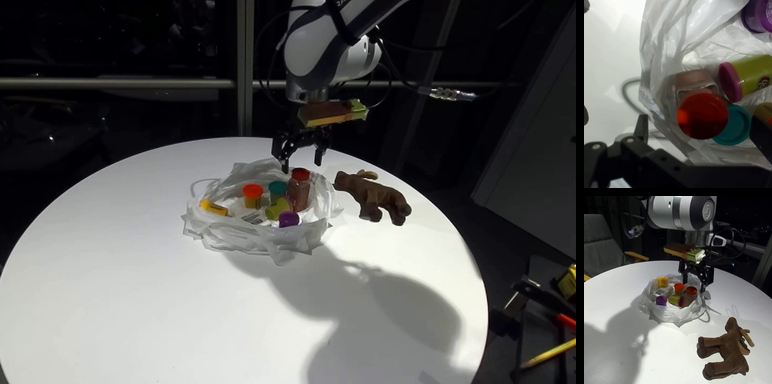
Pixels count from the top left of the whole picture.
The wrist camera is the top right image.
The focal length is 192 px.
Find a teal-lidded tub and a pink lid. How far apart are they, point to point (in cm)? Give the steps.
Teal-lidded tub: pixel (732, 128), depth ~ 22.3 cm
Pink lid: pixel (730, 82), depth ~ 22.0 cm
Difference in the image plane ~ 5.3 cm
Depth difference = 22.3 - 22.0 = 0.3 cm
Straight-line distance = sqrt(difference in the image plane**2 + depth difference**2) = sqrt(5.3**2 + 0.3**2) = 5.3 cm
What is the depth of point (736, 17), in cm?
23.1
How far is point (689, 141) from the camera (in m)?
0.21
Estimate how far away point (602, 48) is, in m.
0.26
